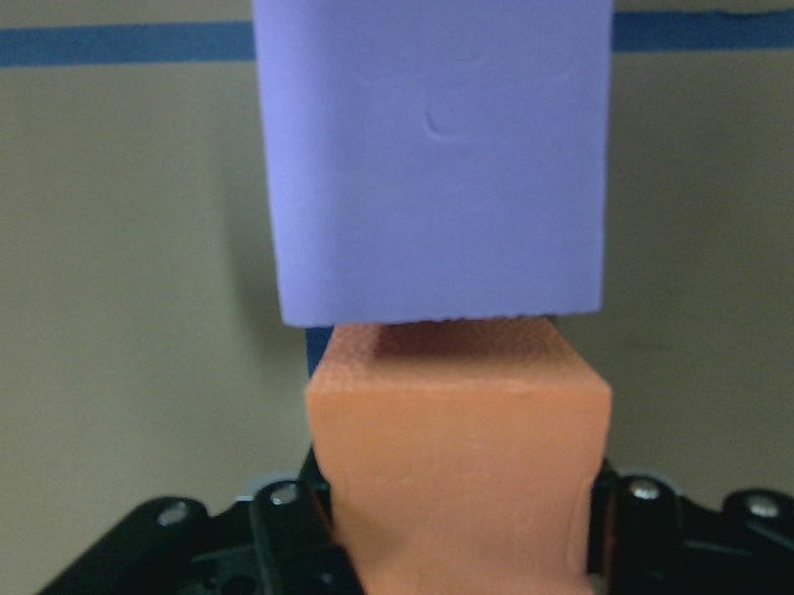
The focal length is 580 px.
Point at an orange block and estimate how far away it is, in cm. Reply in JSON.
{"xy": [459, 430], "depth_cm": 11.1}
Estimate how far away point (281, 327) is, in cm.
17.4
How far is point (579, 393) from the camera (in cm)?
10.8
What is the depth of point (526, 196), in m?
0.101
